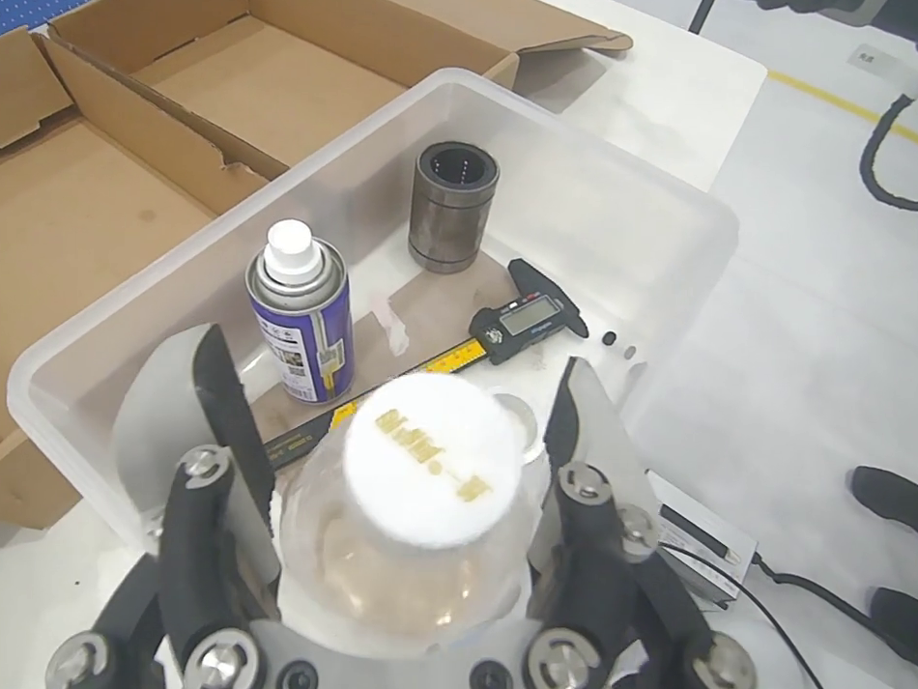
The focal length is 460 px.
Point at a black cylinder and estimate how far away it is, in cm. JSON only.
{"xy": [461, 196], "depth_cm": 26.9}
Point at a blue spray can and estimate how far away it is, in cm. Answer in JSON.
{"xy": [298, 281], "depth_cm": 18.9}
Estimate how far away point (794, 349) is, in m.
1.186
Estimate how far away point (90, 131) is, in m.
0.381
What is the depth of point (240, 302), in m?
0.245
